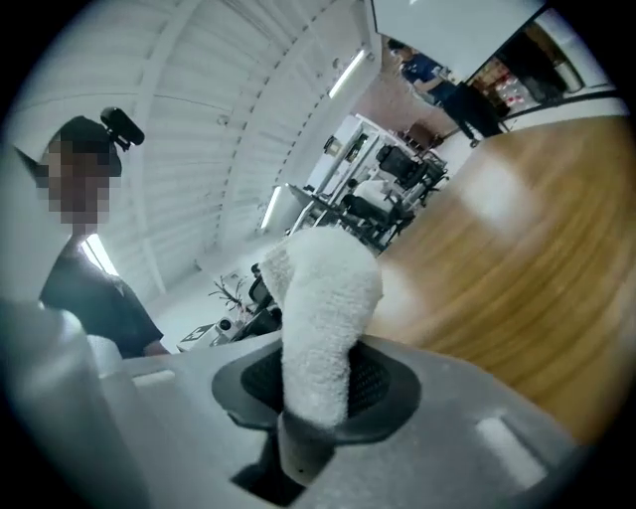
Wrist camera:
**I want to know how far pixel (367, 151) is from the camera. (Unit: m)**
2.660

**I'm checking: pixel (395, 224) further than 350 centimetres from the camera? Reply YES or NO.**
NO

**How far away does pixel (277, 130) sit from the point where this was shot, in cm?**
225.4

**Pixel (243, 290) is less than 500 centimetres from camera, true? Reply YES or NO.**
YES

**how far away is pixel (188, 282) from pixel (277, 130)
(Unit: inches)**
131.0

